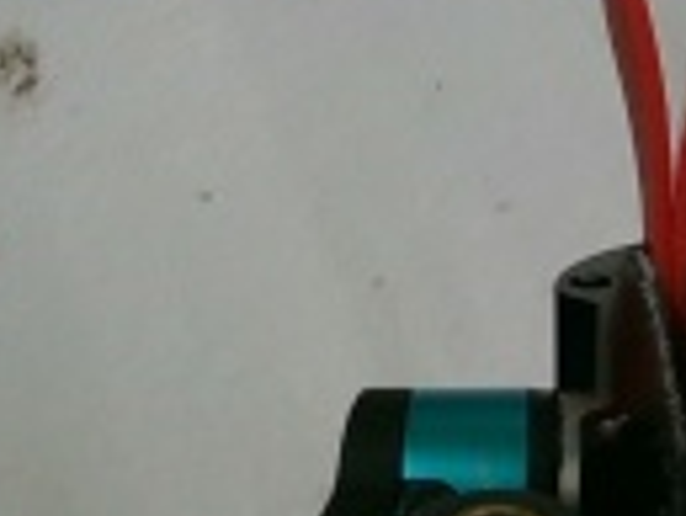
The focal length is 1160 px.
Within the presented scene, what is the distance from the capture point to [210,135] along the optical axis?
278 mm

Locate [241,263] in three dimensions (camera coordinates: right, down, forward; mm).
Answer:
(-20, 1, 256)

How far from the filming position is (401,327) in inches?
9.39

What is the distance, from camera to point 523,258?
0.242 meters

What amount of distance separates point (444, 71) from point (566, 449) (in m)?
0.198

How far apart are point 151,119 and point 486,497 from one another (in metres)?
0.223

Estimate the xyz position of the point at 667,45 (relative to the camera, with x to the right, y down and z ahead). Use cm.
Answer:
(7.7, -5.0, 26.5)

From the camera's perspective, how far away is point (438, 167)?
0.260 m

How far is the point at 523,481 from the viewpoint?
3.34 inches

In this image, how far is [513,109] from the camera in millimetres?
265

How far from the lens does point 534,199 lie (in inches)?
9.84

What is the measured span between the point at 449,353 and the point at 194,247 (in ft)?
0.209

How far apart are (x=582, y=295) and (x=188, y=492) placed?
0.137m

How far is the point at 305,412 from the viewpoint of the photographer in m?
0.232

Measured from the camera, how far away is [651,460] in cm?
7.8

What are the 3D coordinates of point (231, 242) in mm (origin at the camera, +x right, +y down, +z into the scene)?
(-23, -3, 260)
